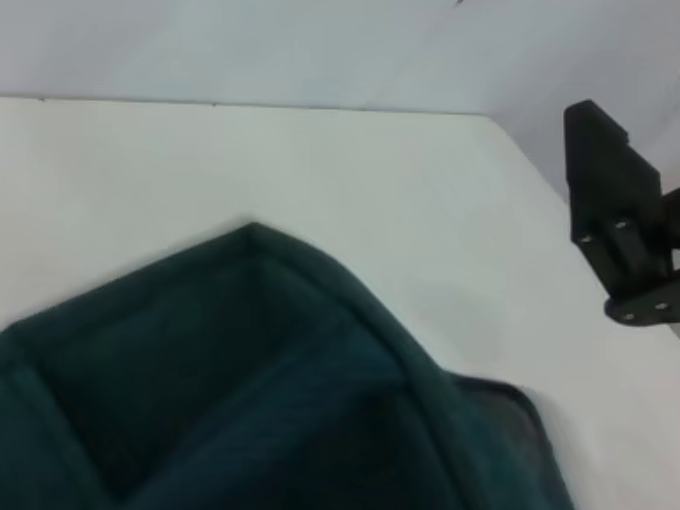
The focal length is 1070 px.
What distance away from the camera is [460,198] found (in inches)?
31.31

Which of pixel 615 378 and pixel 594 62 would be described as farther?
pixel 594 62

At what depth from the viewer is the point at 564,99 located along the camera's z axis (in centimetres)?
100.8

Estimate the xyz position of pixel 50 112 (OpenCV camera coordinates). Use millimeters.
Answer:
(-146, -72, 534)

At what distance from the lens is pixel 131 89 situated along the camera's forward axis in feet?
1.893

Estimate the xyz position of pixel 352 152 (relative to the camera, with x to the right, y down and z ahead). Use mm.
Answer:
(8, -70, 730)

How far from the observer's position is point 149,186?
1.807 feet

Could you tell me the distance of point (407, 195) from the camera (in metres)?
0.743

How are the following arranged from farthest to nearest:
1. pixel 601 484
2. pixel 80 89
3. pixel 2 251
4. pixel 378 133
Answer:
pixel 378 133
pixel 601 484
pixel 80 89
pixel 2 251

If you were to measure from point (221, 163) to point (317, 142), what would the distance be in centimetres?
11.0

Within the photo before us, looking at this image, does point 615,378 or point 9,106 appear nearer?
point 9,106

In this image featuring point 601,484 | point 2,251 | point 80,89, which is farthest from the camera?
point 601,484

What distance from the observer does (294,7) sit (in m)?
0.600

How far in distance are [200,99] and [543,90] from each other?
0.424 m

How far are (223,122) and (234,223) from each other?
0.291 ft

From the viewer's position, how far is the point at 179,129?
60.4cm

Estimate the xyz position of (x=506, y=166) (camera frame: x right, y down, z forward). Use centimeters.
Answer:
(13.6, -7.3, 89.5)

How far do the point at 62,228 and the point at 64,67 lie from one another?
0.090 meters

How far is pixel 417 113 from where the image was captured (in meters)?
0.845

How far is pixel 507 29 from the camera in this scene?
799 mm

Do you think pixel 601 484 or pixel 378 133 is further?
pixel 378 133

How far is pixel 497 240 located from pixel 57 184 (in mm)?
381

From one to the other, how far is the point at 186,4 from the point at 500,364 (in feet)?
0.969
